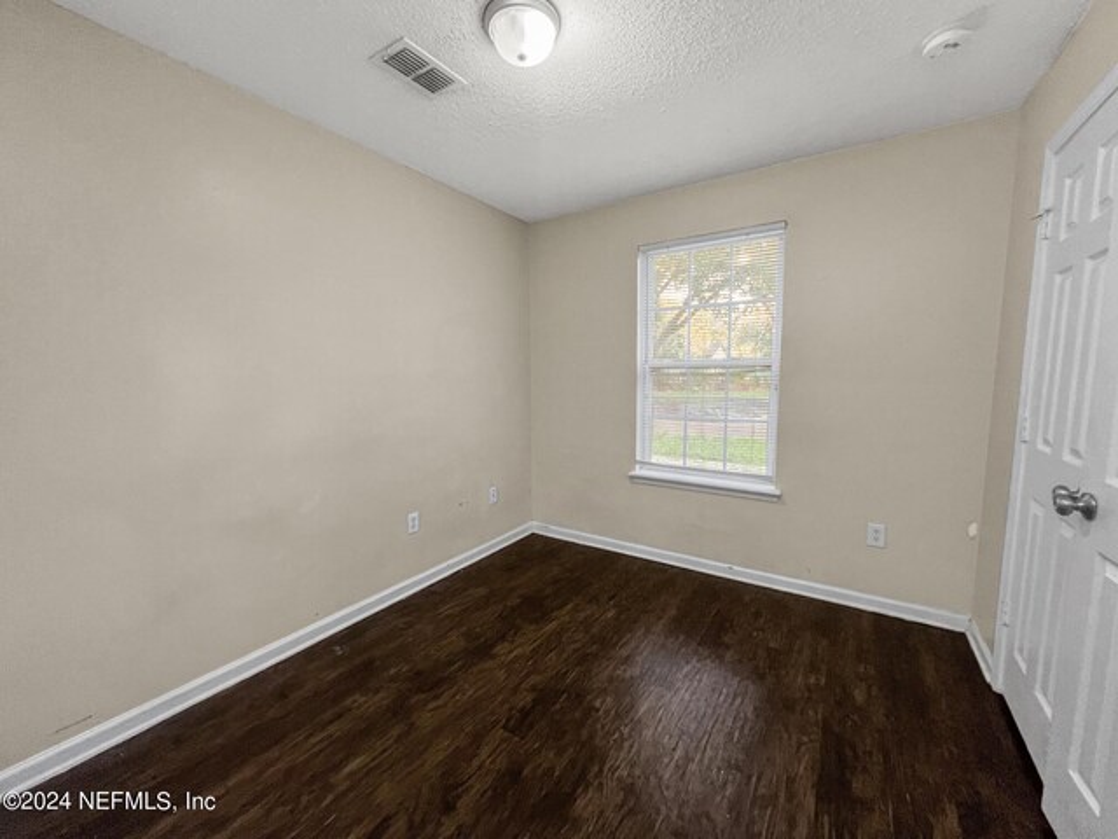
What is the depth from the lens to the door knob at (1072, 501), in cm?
122.9
